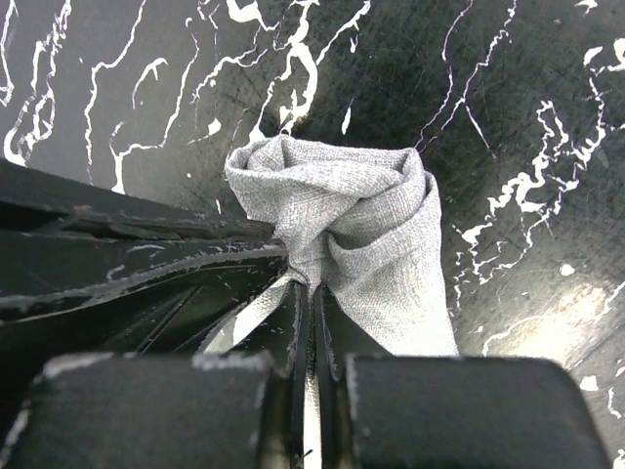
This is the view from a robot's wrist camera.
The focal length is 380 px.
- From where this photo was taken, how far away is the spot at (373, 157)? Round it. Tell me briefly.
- Depth: 13 cm.
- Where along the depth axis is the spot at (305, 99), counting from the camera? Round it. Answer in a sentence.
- It's 16 cm away.
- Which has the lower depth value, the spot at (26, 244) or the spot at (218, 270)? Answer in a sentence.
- The spot at (26, 244) is closer to the camera.
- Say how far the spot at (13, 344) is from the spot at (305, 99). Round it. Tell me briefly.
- Just about 13 cm.
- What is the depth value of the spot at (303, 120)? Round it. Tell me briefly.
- Approximately 16 cm.
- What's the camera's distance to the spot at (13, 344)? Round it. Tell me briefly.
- Around 6 cm.
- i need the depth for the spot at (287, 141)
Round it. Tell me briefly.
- About 13 cm.
